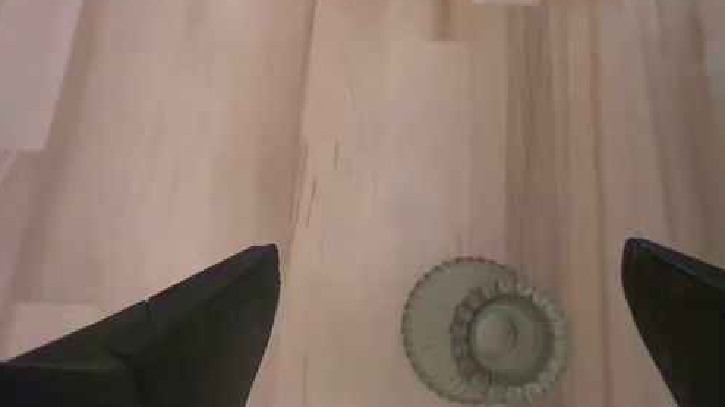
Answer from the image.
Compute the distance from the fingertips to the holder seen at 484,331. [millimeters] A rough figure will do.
52mm
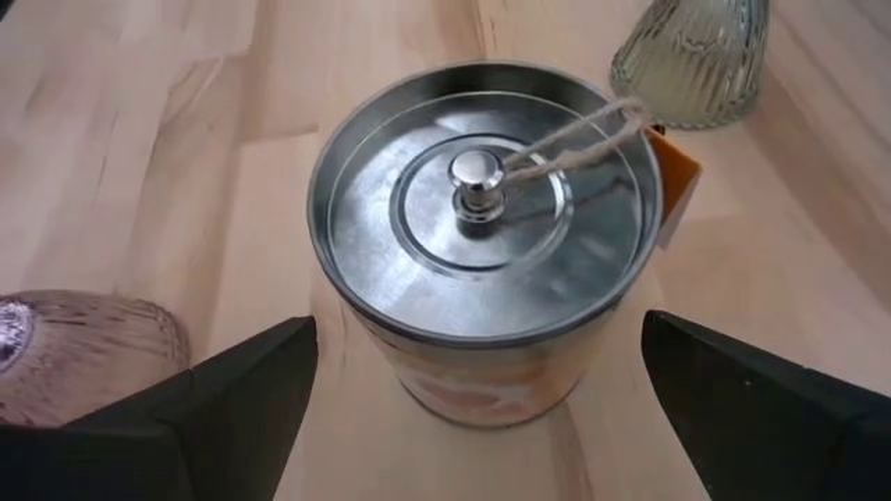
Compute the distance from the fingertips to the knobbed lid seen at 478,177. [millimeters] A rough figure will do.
38mm
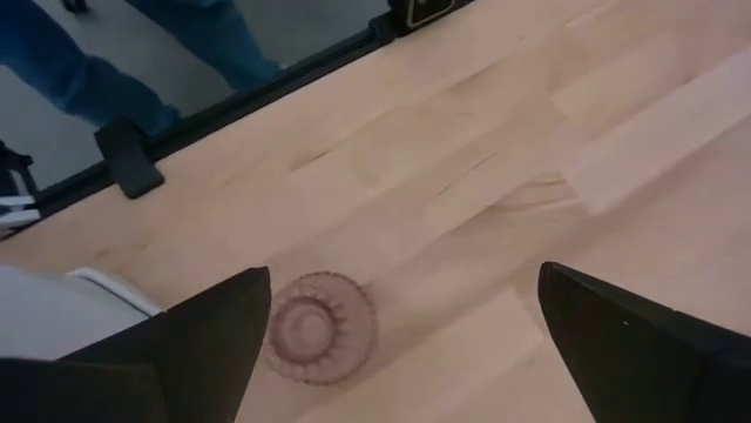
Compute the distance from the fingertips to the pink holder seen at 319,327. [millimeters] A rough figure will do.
63mm
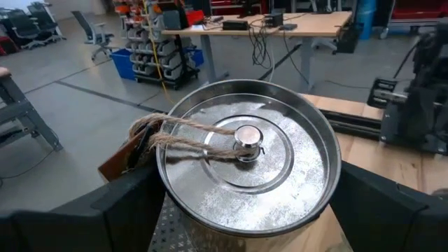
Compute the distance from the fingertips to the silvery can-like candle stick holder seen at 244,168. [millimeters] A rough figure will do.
17mm
